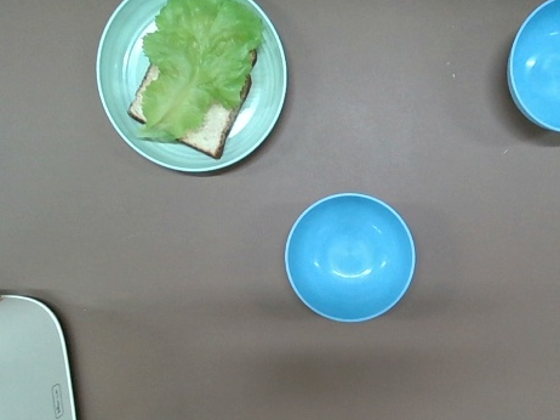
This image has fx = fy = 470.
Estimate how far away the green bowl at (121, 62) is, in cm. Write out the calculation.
Real size ~ 20.4 cm
Edge pixels: (97, 73), (286, 73)
Apparent size = 286 - 97 = 189 px
Depth = focal length * real size / apparent size = 470 * 20.4 / 189 = 50.7 cm
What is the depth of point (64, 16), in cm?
51.7
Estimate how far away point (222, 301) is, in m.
0.557
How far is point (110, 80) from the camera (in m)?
0.510
